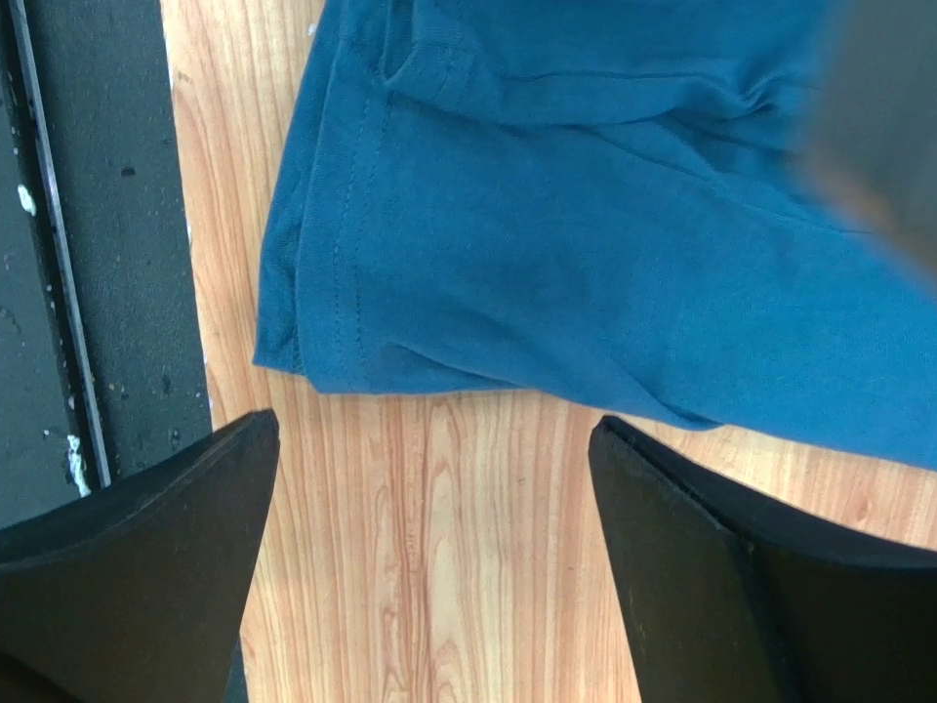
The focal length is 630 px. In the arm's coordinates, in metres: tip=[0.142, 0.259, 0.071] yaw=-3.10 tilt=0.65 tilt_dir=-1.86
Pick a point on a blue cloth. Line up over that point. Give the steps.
Blue cloth: pixel (551, 232)
Going straight down, the gripper lands at: (398, 370)
Gap right in the picture: about 0.050 m
Gap up in the picture: about 0.038 m
Picture right, in the arm's axes = (cos(yaw), sin(yaw)) = (cos(-3.10), sin(-3.10)) = (-0.999, -0.042)
Picture up, in the arm's axes = (-sin(yaw), cos(yaw)) = (0.042, -0.999)
Move = gap right * picture right + gap up * picture up = 0.050 * (-0.999, -0.042) + 0.038 * (0.042, -0.999) = (-0.048, -0.040) m
Target = tip + move = (0.142, 0.259) + (-0.048, -0.040) = (0.094, 0.219) m
Distance to move = sqrt((-0.048)^2 + (-0.040)^2) = 0.062 m
Lined up to begin with (within 0.02 m)? 0.062 >= 0.02, so no
